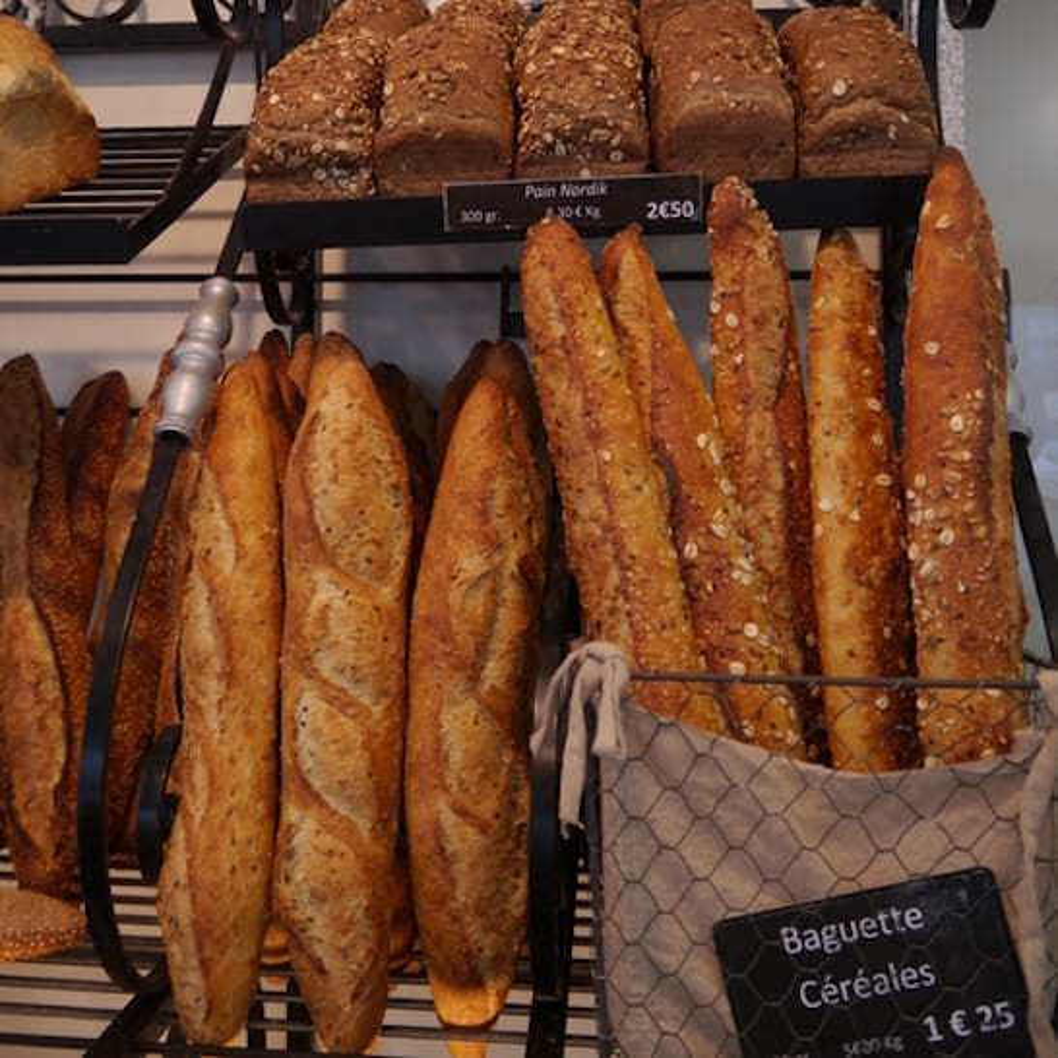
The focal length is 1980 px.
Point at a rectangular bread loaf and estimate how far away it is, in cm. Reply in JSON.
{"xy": [857, 95], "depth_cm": 125.3}
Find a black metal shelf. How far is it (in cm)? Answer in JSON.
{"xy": [433, 216], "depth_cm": 123.9}
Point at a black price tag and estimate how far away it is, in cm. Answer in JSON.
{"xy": [576, 204], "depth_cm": 122.9}
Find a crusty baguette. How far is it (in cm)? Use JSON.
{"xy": [343, 694], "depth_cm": 124.3}
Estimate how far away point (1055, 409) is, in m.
1.646
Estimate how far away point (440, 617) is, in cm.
125.2
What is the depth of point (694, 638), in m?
1.182
